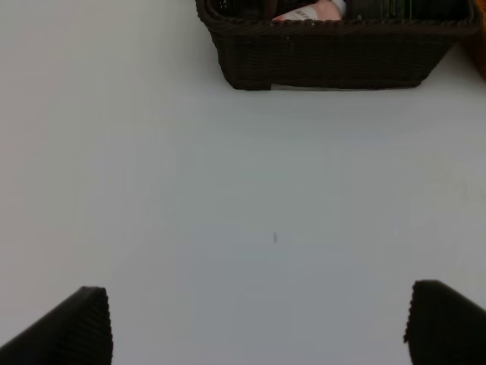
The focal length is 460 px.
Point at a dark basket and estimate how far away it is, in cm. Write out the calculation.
Location: (334, 57)
Opposite edges: (215, 44), (453, 44)
Apparent size = 453 − 215 = 238 px
Real size ≈ 24.3 cm
Depth = focal length × real size ÷ apparent size = 460 × 24.3 ÷ 238 = 47.0 cm
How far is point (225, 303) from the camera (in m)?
0.380
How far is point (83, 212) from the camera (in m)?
0.425
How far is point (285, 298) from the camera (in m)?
0.385
